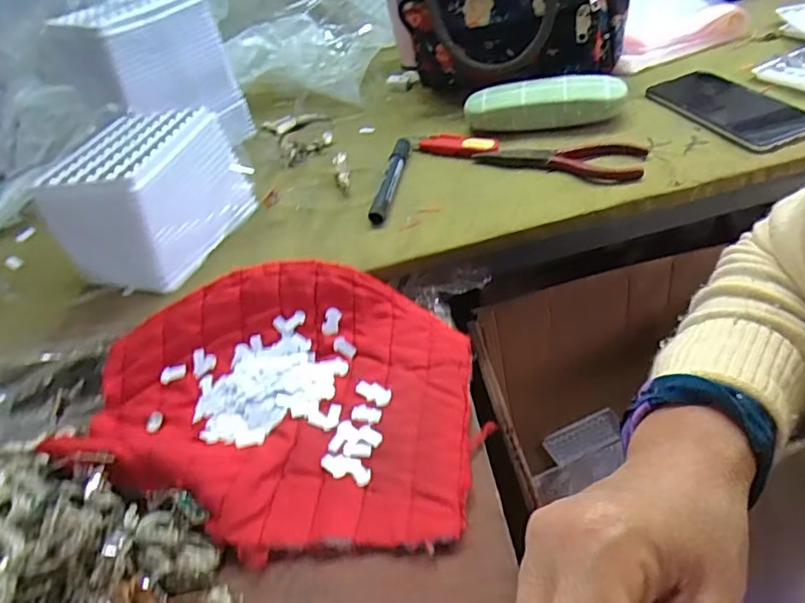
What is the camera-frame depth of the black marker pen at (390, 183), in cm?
52.6
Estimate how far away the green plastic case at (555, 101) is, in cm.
56.5
